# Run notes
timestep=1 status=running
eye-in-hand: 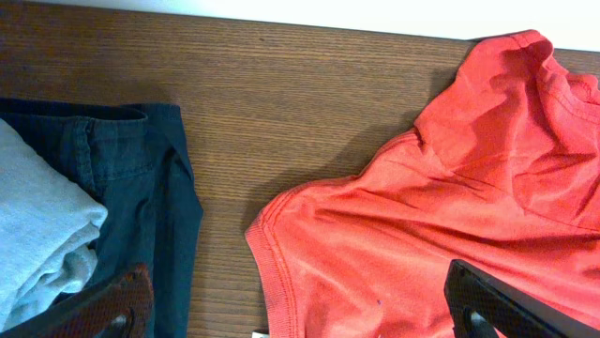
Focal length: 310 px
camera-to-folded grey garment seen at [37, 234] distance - 15.1 cm
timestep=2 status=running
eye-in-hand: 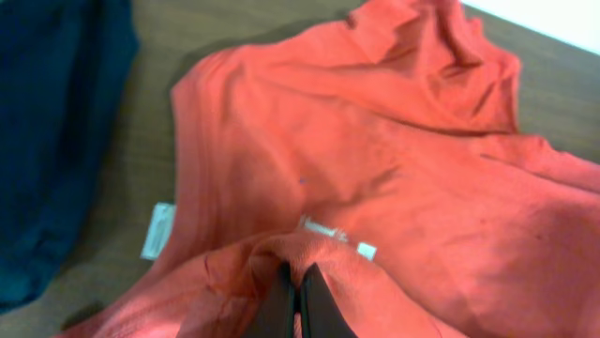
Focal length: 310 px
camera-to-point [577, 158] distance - 34.0 cm
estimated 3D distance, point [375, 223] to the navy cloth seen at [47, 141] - 21.3 cm
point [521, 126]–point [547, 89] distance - 7.8 cm
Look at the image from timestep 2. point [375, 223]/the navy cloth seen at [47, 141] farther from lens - point [375, 223]
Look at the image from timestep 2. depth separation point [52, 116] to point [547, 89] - 19.7 cm
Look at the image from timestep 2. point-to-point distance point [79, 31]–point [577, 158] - 47.9 cm
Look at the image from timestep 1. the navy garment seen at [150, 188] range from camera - 21.3 cm
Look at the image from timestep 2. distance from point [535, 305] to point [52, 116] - 39.1 cm
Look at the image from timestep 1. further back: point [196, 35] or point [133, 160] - point [196, 35]
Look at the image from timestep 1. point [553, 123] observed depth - 25.3 cm
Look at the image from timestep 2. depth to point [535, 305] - 27.1 cm
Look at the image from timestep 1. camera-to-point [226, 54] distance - 24.8 cm
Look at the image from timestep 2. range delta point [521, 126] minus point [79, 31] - 14.3 cm
